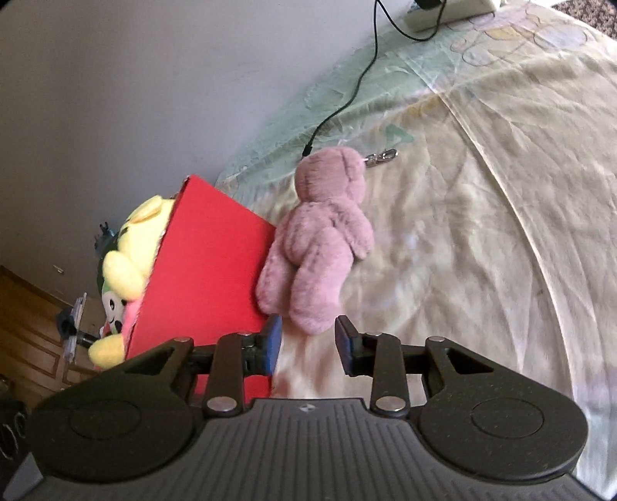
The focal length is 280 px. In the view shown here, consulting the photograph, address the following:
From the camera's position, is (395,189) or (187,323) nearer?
(187,323)

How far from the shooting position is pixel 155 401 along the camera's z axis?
0.171ft

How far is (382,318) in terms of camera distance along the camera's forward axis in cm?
18.9

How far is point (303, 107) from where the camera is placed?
511 mm

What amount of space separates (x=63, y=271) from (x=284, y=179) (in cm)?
184.7

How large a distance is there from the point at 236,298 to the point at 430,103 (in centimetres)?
26.4

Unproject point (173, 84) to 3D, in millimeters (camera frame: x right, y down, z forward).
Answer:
(-315, -383, 529)

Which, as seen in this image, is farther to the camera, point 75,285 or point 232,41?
point 75,285

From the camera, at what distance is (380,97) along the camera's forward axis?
318 mm

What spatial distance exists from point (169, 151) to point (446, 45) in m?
0.704

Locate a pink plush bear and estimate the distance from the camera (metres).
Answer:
(320, 239), 0.215 metres

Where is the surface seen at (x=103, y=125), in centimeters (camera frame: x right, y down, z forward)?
(-58.3, -35.0, 59.7)

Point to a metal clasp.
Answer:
(382, 157)

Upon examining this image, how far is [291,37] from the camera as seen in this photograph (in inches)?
17.93

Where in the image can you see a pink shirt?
(131, 314)

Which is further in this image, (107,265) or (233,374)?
(107,265)

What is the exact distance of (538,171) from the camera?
14.0 centimetres

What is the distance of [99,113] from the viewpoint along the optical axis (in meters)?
0.563

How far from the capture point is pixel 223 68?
1.668ft

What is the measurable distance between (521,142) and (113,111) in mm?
844

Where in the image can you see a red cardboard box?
(208, 270)
